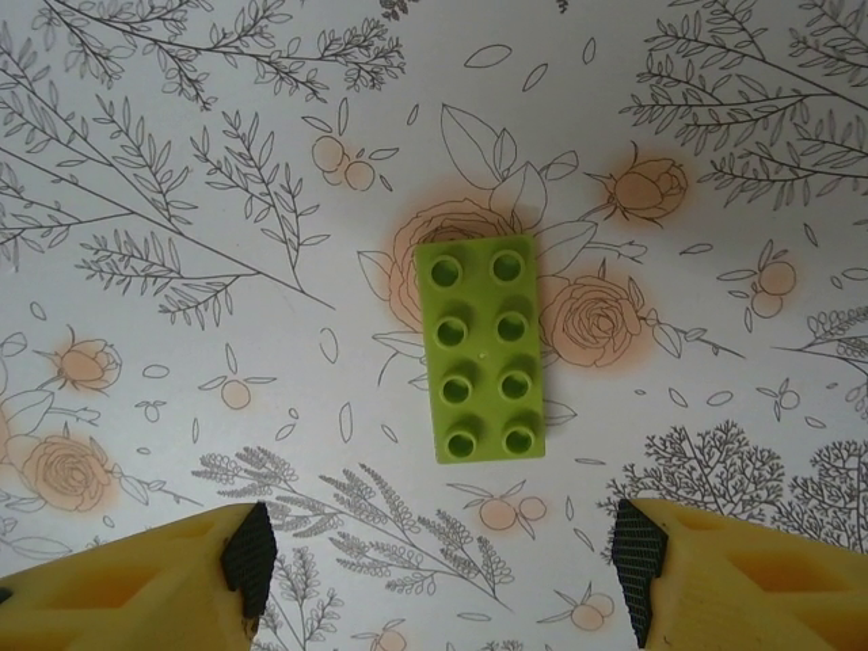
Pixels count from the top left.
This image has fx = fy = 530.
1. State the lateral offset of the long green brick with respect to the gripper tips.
Right by 1.1cm.
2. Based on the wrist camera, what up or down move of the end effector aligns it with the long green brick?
Up by 0.4cm.
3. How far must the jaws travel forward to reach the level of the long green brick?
6.0cm.
